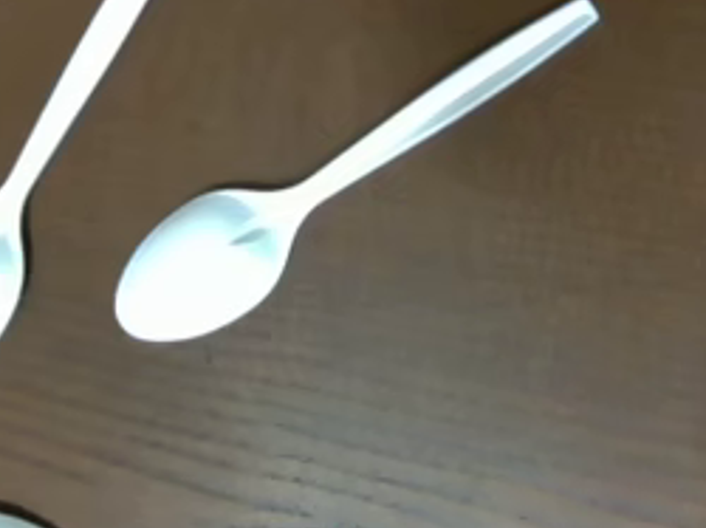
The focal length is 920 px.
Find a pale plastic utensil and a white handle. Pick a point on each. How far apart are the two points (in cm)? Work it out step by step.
Pale plastic utensil: at (207, 264), depth ≈ 27.9 cm
White handle: at (526, 49), depth ≈ 26.6 cm
Difference across the image ≈ 11.3 cm
Depth difference = 27.9 − 26.6 = 1.3 cm
Straight-line distance = √(difference across the image² + depth difference²) = √(11.3² + 1.3²) = 11.4 cm
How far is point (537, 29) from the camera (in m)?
0.265
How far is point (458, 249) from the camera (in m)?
0.272
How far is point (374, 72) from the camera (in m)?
0.273
